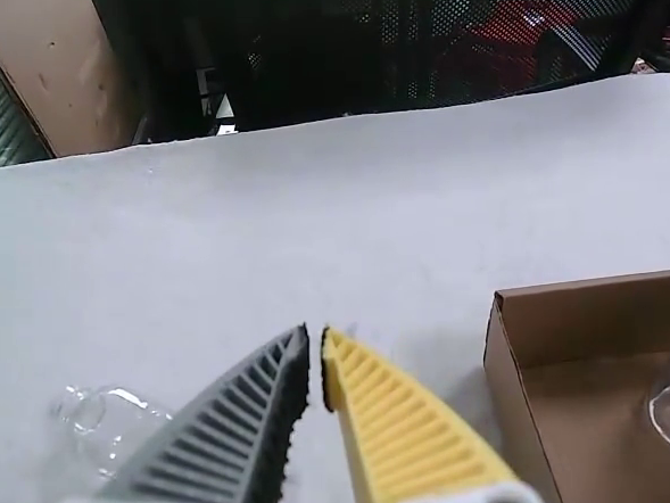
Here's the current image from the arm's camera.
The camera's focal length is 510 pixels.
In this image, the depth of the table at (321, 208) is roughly 36 centimeters.
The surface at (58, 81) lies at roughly 128 centimeters from the camera.
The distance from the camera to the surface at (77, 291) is 33 centimeters.
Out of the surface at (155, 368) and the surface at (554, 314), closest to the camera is the surface at (554, 314).
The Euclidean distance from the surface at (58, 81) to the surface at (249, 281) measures 123 centimeters.
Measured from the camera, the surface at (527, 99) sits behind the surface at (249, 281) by 13 centimeters.
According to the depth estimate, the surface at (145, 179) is 42 centimeters from the camera.
